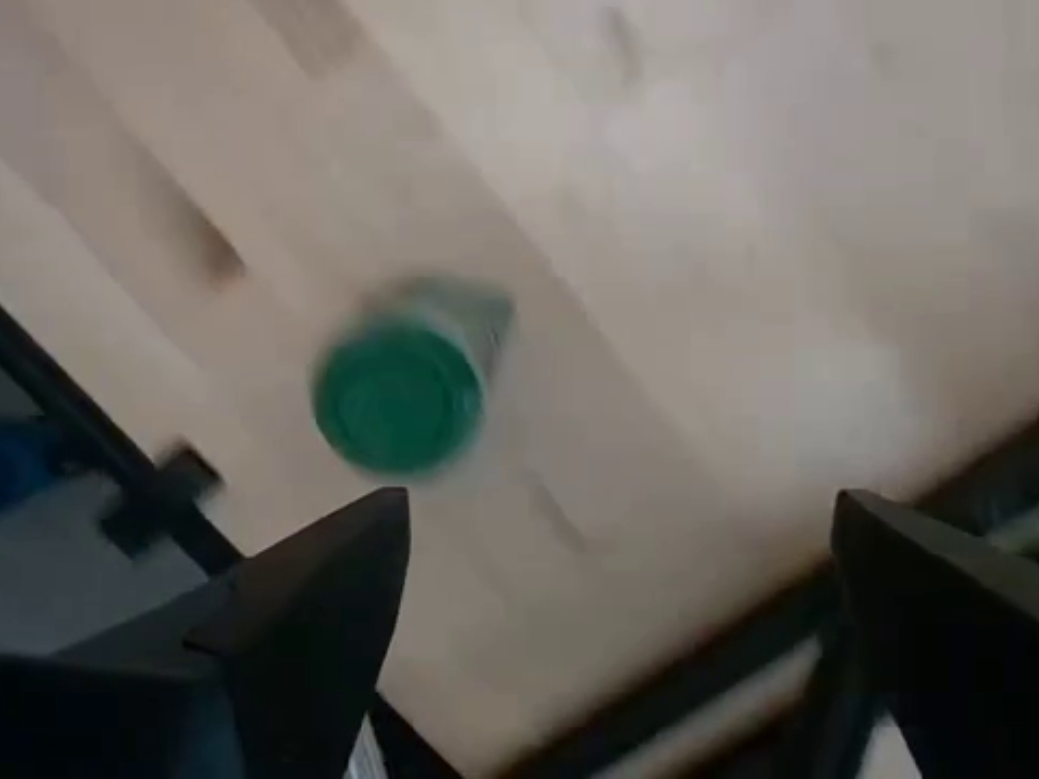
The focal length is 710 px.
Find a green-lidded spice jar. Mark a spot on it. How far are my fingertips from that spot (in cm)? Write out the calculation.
Where the fingertips would meet: at (624, 515), depth: about 10.9 cm
Green-lidded spice jar: at (405, 375), depth: about 17.7 cm
Ahead = object depth - fingertip depth = 17.7 - 10.9 = 6.8 cm
Right of the fingertips: about -4.9 cm
Down from the fingertips: about -2.4 cm
Straight-line distance = sqrt(ahead^2 + right^2 + down^2) = sqrt(6.8^2 + (-4.9)^2 + (-2.4)^2) = 8.7 cm
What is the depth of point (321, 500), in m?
0.303
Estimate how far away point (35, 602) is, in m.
1.228
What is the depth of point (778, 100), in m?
0.262
